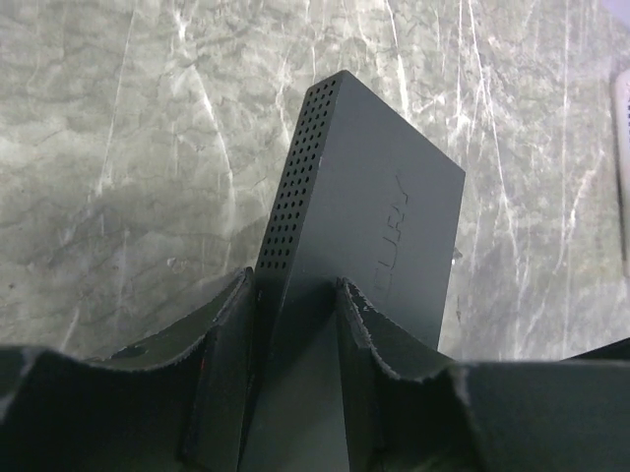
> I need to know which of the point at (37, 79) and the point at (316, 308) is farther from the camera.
The point at (316, 308)
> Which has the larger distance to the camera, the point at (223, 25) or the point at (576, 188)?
The point at (576, 188)
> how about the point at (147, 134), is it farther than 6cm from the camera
Yes
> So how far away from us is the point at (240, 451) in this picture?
12.3cm
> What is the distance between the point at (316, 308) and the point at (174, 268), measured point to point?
5.4cm
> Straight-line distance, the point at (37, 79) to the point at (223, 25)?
7.1cm
